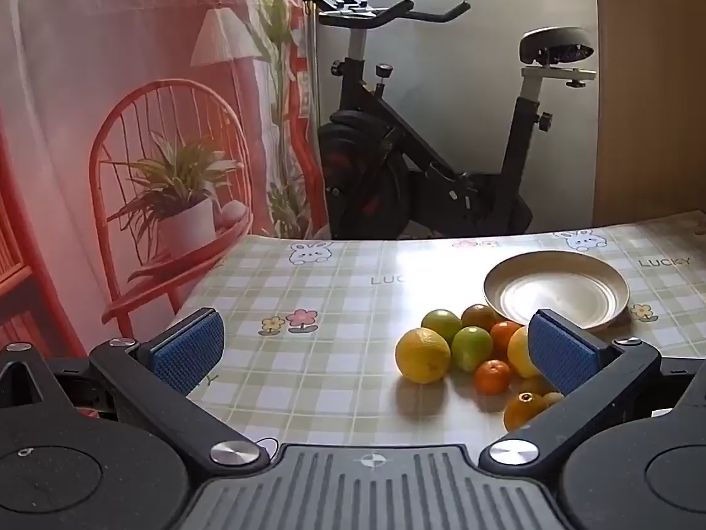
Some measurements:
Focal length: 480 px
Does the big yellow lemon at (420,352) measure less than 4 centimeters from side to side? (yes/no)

No

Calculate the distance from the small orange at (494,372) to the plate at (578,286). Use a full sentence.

From the small orange at (494,372) to the plate at (578,286) it is 22.5 centimeters.

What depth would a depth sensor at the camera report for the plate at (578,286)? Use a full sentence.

Relative to the camera, the plate at (578,286) sits at a depth of 58.3 centimeters.

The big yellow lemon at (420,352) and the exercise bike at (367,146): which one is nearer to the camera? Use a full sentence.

Between the big yellow lemon at (420,352) and the exercise bike at (367,146), the one that comes first in depth is the big yellow lemon.

